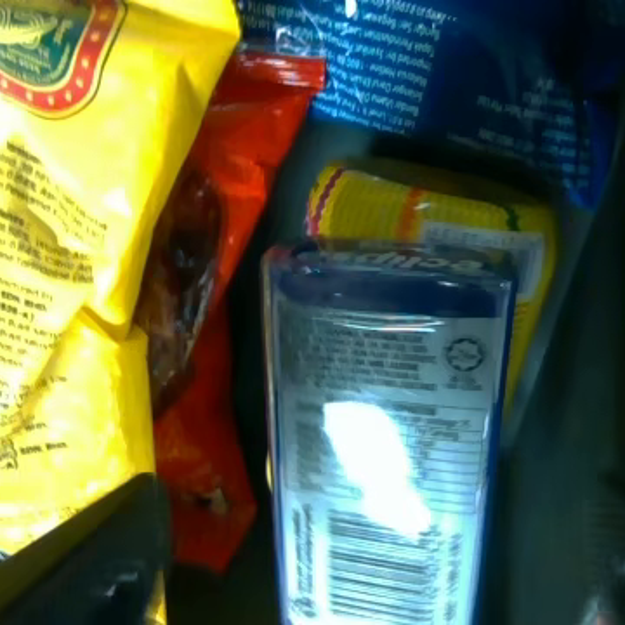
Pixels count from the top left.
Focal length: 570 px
**Question:** What translation, sideways and vertical only, points the jaws at the yellow snack packet at (14, 106)?
(A) left 55 mm, up 64 mm (B) left 55 mm, down 64 mm (C) right 55 mm, up 64 mm (D) right 55 mm, down 64 mm
**Answer:** A

**Question:** What is the depth gap between the gripper fingertips and the yellow snack packet at (14, 106), along the approach direction only? [mm]
**Answer:** 19 mm

**Question:** fingertips to the blue packet at (481, 75), forward component along the gripper's axis only?
(A) 49 mm (B) 102 mm
**Answer:** A

